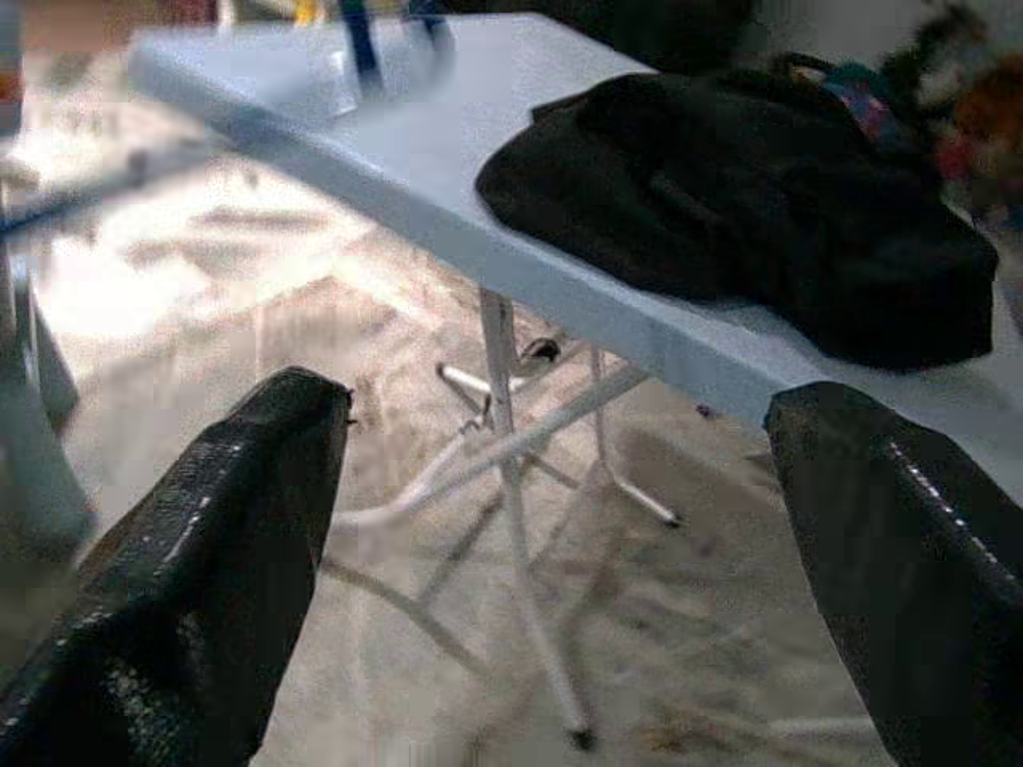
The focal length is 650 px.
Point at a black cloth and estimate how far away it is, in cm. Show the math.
Pixel: (737, 182)
Edge pixels: (534, 119), (991, 279)
Span in the image = √((991 - 534)² + (279 - 119)²) = 484 px
True span ≈ 30.5 cm
Depth = focal length × true span / span in the image = 650 × 30.5 / 484 = 41.0 cm
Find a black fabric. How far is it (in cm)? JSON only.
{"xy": [907, 534], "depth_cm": 6.8}
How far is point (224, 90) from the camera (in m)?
0.509
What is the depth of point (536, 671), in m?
0.963
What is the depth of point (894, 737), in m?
0.073
